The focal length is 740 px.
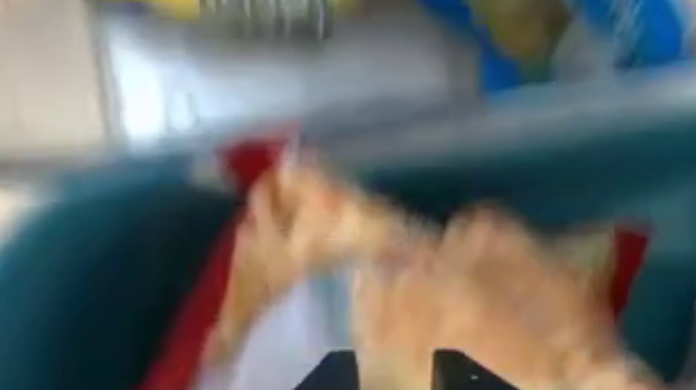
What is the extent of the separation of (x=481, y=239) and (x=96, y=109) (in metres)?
0.15

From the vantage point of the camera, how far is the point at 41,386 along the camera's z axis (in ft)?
0.44

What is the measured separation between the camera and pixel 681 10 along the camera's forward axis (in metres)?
0.17

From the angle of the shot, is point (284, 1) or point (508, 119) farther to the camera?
point (284, 1)

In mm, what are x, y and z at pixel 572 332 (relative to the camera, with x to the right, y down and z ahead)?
(44, 27, 142)

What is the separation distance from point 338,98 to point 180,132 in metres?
0.05

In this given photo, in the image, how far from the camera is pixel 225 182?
0.15 m

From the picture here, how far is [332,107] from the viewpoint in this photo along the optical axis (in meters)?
0.25

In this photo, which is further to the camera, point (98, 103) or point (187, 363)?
point (98, 103)

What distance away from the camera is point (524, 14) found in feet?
0.66

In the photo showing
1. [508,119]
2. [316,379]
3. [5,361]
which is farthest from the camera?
[508,119]

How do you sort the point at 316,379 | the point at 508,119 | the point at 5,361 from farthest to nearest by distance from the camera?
the point at 508,119 > the point at 5,361 > the point at 316,379

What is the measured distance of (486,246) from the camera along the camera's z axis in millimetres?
139

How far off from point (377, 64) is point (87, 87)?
9.5 centimetres

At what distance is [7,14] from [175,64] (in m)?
0.06

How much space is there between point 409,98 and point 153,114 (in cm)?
8.5

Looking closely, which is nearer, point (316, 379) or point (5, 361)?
point (316, 379)

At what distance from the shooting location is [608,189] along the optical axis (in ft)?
0.77

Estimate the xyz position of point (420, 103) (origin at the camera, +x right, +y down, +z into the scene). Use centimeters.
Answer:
(2.4, -3.0, 24.9)

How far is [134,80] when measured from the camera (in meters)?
0.24

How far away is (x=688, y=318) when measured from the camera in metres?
0.24

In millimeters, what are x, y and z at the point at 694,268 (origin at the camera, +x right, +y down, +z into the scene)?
(112, 24, 237)

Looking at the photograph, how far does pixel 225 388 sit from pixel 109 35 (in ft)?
0.51
